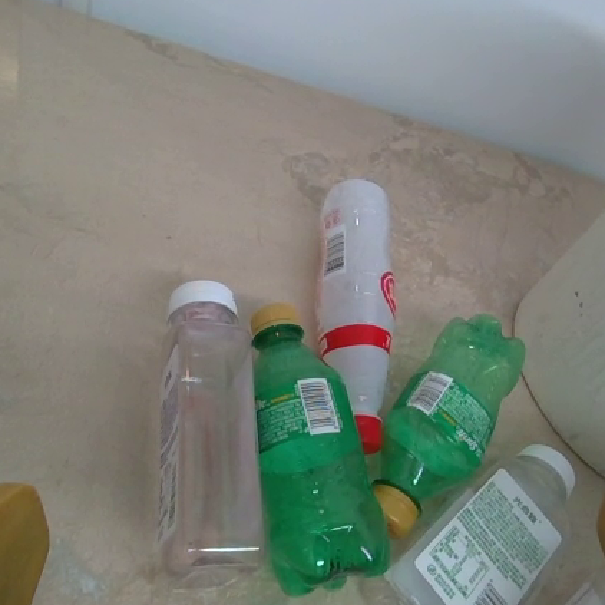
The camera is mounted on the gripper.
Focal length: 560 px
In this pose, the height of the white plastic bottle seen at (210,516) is 64 mm.
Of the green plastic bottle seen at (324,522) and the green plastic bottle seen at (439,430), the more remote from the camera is the green plastic bottle seen at (439,430).
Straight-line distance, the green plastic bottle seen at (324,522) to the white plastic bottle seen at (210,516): 58 mm.
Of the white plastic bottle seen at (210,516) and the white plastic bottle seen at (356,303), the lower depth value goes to the white plastic bottle seen at (210,516).
